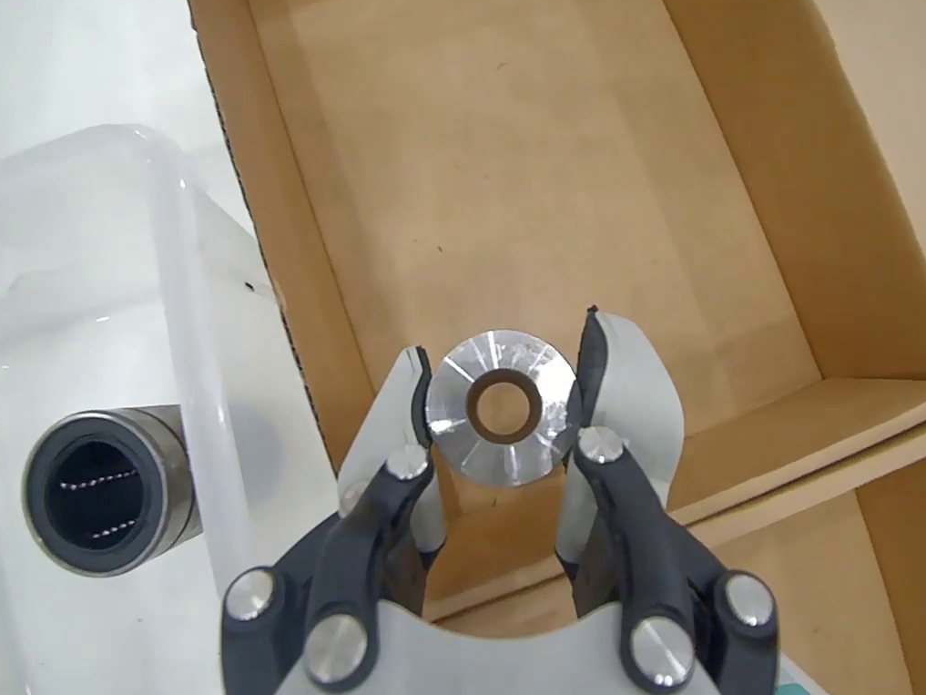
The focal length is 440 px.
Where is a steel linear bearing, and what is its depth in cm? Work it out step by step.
Position in the image: (106, 488)
Edges: (91, 411), (123, 573)
Span in pixels = √((123 - 91)² + (573 - 411)²) = 165 px
True span ≈ 4.9 cm
Depth = focal length × true span / span in pixels = 440 × 4.9 / 165 = 13.1 cm
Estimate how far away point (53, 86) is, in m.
0.210
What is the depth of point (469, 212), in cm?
20.5
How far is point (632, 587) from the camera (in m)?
0.064
